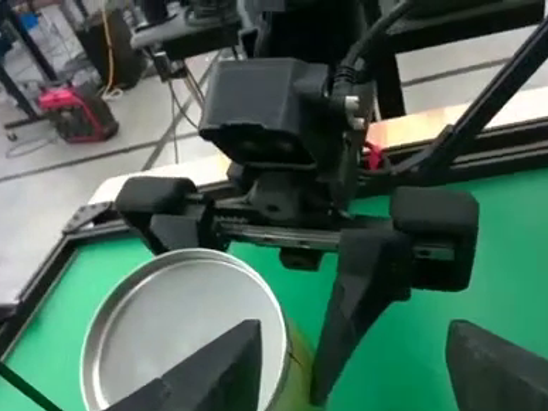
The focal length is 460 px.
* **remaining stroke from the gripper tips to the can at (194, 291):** 7.1 centimeters
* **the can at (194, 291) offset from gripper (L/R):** 5.8 centimeters to the left
